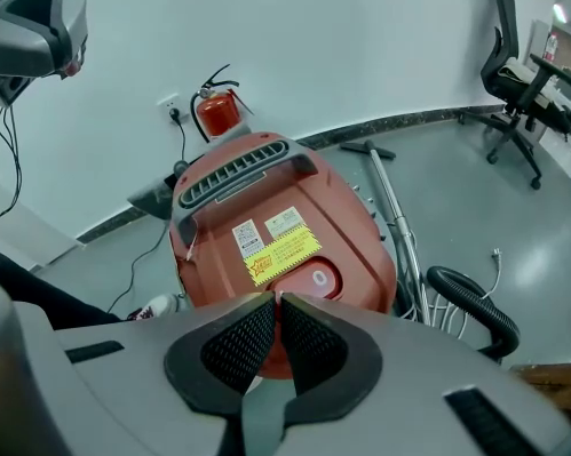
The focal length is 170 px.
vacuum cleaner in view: yep
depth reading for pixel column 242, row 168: 142mm
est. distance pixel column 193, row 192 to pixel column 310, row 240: 106mm
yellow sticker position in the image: column 280, row 253
